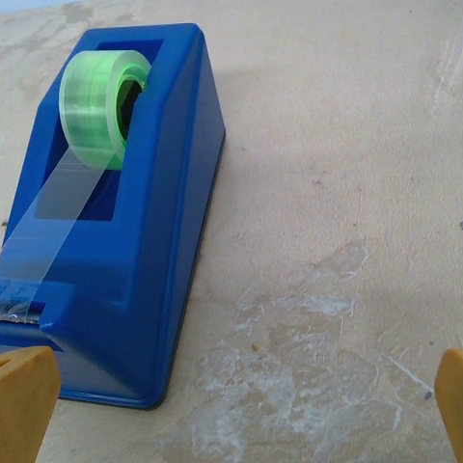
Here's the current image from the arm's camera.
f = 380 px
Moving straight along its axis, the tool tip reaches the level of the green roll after 6.7 cm.
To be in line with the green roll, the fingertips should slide 5.0 cm to the left.
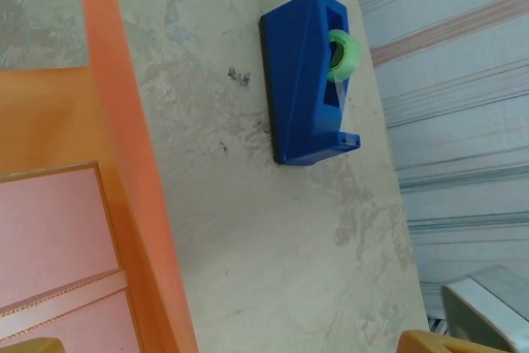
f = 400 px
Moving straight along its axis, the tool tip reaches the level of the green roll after 32.2 cm.
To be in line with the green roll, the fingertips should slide 11.0 cm to the right.
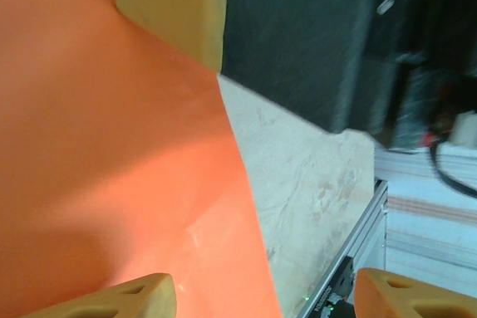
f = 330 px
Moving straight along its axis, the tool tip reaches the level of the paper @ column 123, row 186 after 2.0 cm.
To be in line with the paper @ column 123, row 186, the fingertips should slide 4.4 cm to the left.
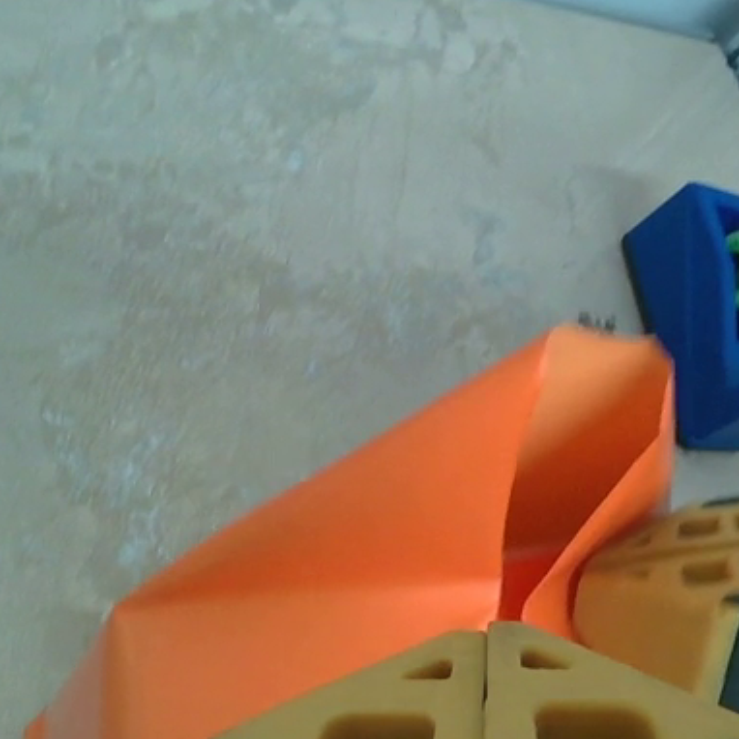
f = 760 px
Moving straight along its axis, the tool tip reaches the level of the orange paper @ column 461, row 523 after 4.2 cm.
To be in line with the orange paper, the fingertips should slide 0.4 cm to the left.
